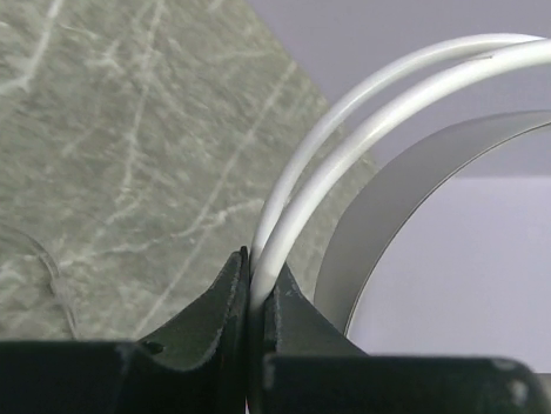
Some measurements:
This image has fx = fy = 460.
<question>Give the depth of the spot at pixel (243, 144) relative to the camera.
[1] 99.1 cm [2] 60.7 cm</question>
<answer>[2]</answer>
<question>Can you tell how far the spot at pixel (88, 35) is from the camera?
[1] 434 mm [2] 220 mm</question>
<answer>[1]</answer>
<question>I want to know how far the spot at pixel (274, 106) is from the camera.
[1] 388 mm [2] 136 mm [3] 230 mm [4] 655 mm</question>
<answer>[4]</answer>
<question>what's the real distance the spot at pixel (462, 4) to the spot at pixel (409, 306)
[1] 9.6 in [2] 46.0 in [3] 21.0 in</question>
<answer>[3]</answer>
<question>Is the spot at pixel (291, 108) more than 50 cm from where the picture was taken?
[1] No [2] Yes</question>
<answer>[2]</answer>
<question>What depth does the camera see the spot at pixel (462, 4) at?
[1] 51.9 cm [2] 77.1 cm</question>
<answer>[1]</answer>
